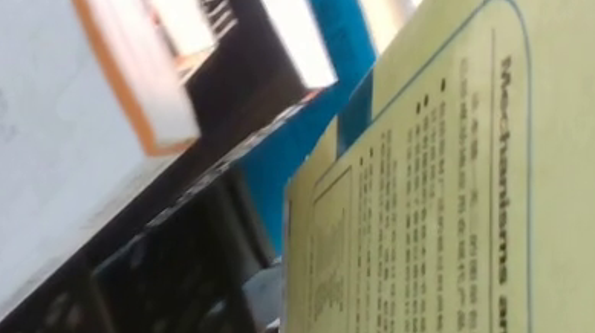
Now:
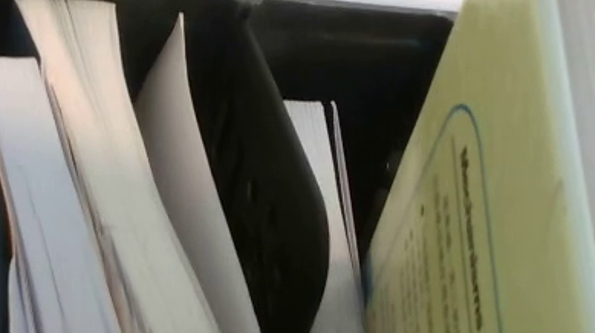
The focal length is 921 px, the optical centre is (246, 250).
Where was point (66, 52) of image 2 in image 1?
out of view
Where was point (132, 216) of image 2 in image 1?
out of view
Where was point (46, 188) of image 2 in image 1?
out of view
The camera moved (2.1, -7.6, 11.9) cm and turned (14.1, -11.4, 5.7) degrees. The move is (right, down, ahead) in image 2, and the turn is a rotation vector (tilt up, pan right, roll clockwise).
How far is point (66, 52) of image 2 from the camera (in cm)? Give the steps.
Same point in image 1: out of view, so can't triangulate
Depth by eye ≈ 22.1 cm
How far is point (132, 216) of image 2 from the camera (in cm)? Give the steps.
Same point in image 1: out of view, so can't triangulate
Depth by eye ≈ 19.7 cm
